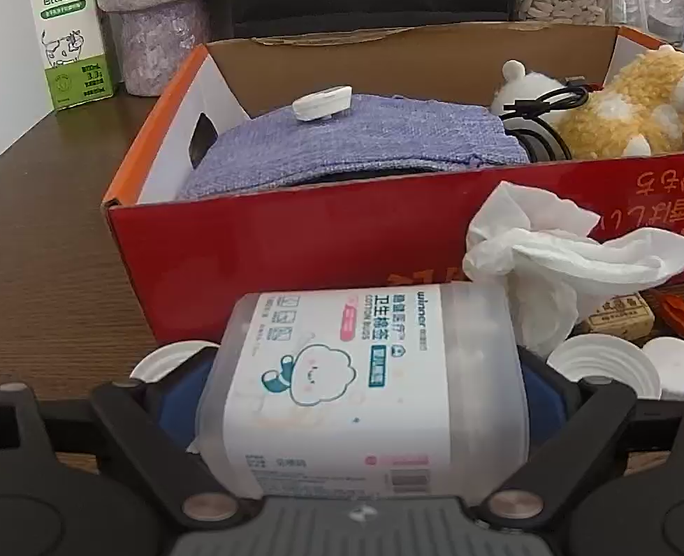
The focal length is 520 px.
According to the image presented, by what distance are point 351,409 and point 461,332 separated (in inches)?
1.39

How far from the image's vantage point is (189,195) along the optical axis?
19.4cm

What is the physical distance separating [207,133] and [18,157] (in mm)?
252

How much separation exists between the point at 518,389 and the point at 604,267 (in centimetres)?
5.0

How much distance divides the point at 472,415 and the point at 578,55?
0.353 m

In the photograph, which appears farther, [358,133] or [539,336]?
[358,133]

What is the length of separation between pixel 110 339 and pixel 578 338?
0.187 meters

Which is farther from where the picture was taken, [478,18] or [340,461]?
[478,18]

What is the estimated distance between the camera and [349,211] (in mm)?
158

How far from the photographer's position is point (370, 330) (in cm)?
13.7

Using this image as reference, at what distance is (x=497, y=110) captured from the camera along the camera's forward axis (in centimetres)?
28.2

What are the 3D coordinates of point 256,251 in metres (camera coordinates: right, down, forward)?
(-0.027, -0.008, 0.164)

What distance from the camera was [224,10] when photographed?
1.544 ft

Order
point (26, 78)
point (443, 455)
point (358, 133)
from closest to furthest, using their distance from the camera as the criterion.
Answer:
1. point (443, 455)
2. point (358, 133)
3. point (26, 78)

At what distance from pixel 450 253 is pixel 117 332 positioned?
0.475ft

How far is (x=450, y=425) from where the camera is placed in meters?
0.114

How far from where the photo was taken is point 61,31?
1.443 feet

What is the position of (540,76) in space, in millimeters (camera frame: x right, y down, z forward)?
(116, -116, 272)

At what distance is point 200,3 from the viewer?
17.41 inches

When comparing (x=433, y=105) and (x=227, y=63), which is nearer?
(x=433, y=105)

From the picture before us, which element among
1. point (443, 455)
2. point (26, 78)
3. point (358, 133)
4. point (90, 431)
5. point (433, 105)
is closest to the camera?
point (90, 431)

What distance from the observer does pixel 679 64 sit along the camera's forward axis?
20.4 cm

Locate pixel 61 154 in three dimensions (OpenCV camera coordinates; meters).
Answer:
(-0.238, -0.099, 0.386)
